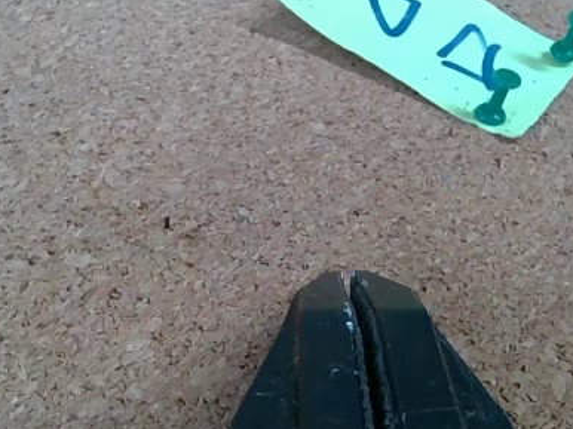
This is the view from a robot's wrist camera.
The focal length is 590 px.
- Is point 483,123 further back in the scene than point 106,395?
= yes
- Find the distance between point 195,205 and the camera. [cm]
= 12.6
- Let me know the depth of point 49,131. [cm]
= 13.9
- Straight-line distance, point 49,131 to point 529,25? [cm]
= 14.4
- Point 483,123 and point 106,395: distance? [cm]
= 11.0
